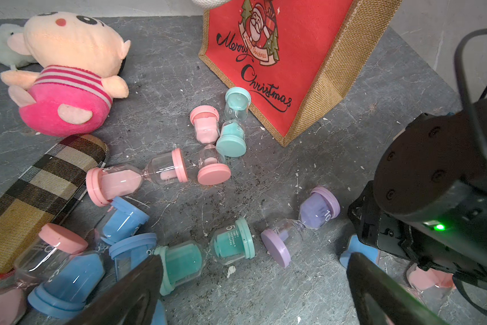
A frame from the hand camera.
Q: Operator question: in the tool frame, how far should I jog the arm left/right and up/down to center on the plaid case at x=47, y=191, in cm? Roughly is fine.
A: 22 cm to the left and 3 cm down.
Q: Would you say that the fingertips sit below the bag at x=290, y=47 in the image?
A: Yes.
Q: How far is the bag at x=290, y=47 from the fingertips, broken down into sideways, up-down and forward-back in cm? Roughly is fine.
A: 5 cm to the right, 10 cm up and 22 cm forward.
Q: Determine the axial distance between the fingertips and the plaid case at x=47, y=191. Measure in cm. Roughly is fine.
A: About 11 cm.
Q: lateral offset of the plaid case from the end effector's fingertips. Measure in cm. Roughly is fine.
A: 22 cm to the left.
